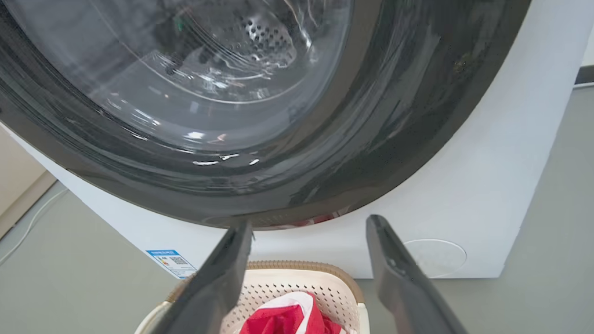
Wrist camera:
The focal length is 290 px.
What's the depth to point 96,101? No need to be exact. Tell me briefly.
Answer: 0.31 metres, roughly.
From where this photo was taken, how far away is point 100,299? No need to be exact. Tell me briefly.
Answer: Estimated at 0.60 metres.
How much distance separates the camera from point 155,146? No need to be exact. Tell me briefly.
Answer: I'd estimate 0.32 metres.
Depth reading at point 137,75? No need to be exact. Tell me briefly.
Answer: Depth: 0.31 metres.
